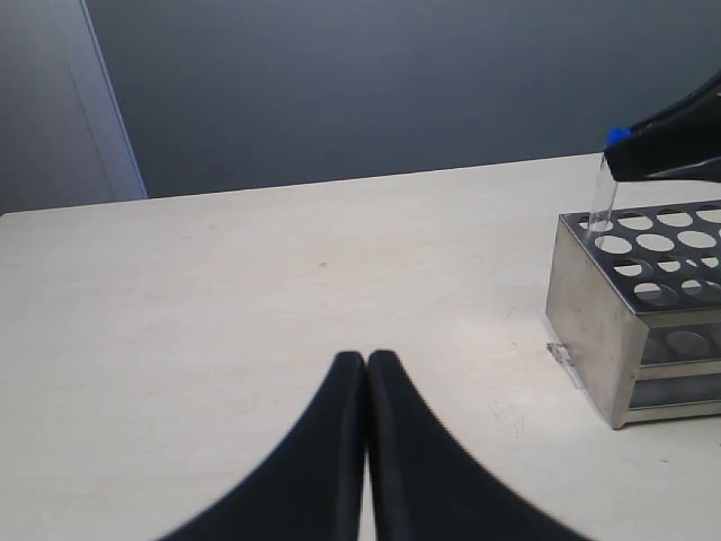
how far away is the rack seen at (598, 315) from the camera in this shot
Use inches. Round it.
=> About 14 inches.
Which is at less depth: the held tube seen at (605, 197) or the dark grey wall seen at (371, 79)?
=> The held tube is closer to the camera.
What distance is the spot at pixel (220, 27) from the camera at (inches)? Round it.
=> It's 36 inches away.
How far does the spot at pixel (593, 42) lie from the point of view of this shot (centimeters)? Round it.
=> The spot at pixel (593, 42) sits about 96 centimeters away.
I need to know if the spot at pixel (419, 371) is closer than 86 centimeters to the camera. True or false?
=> True
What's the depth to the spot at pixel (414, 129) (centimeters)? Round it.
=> 102 centimeters from the camera.
